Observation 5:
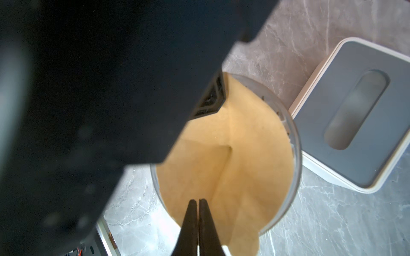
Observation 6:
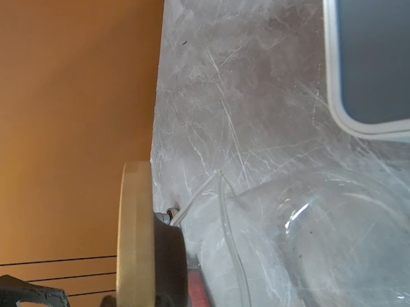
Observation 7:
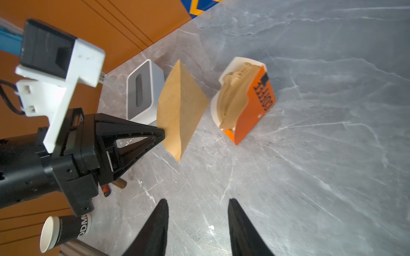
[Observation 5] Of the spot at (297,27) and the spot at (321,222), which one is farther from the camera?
the spot at (297,27)
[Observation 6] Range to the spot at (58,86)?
455 mm
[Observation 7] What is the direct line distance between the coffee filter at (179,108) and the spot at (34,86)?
123 mm
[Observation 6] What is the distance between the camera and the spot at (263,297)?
256 mm
